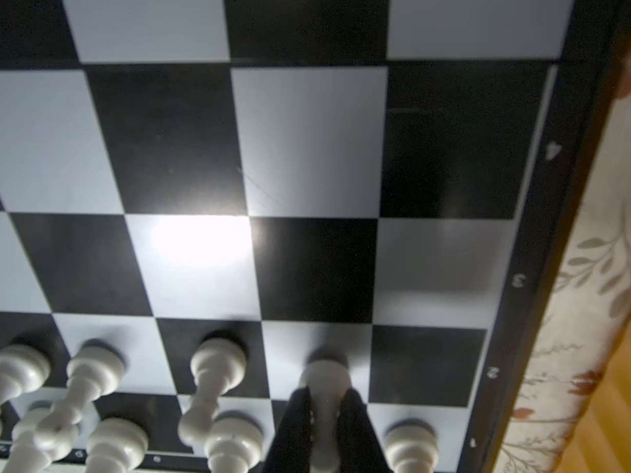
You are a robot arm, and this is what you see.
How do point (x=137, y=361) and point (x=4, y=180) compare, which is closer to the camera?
point (x=4, y=180)
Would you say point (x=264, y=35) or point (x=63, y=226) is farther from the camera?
point (x=63, y=226)
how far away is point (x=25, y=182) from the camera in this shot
about 8.7 cm
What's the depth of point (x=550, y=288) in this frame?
about 8.8 cm
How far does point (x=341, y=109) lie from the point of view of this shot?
about 7.1 cm
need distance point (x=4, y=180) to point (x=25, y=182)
about 0.5 cm
